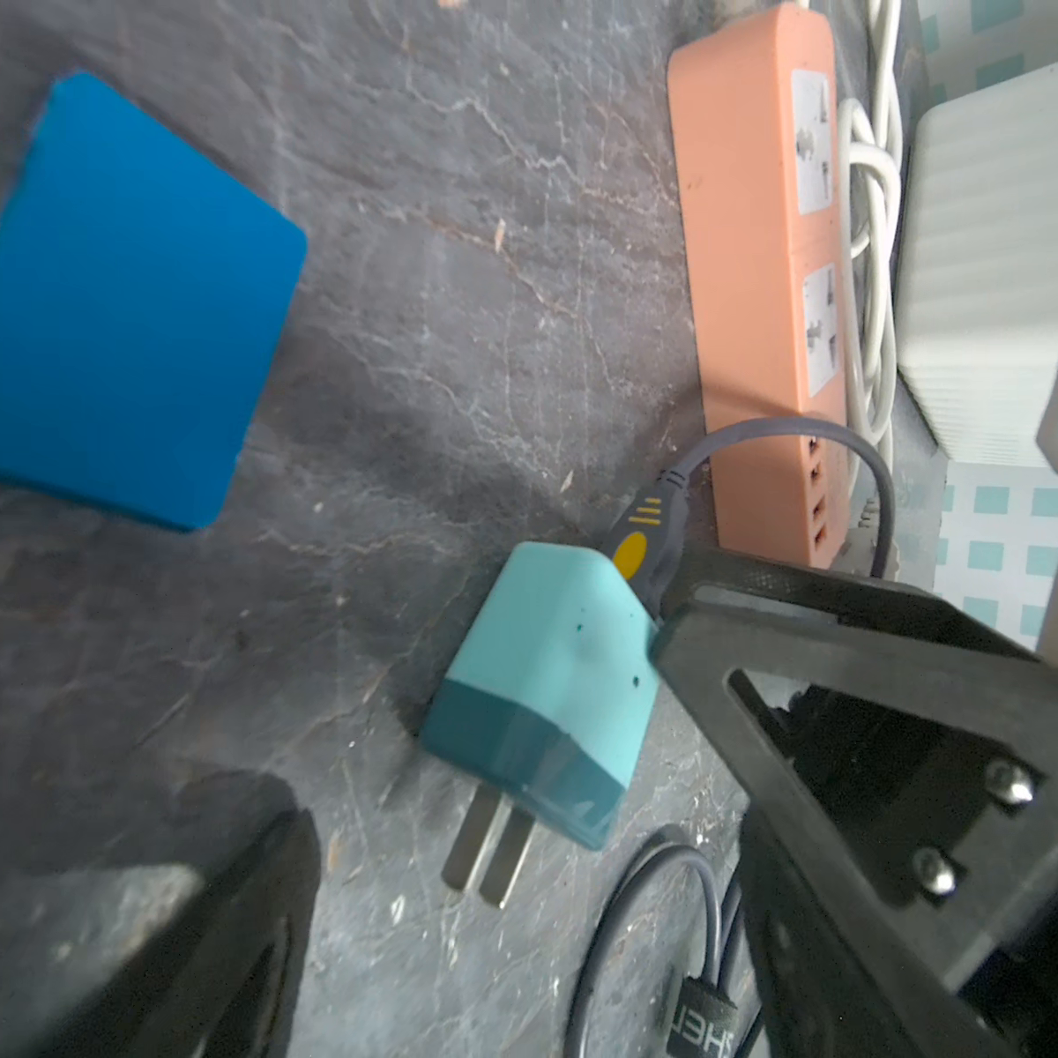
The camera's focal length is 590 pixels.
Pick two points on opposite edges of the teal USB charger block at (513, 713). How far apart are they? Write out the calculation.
Actual span: about 4.2 cm
Opposite edges: (441, 685), (636, 762)
Span in pixels = sqrt((636 - 441)^2 + (762 - 685)^2) = 210 px
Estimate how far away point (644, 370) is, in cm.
16.5
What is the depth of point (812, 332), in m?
0.184
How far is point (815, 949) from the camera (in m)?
0.068
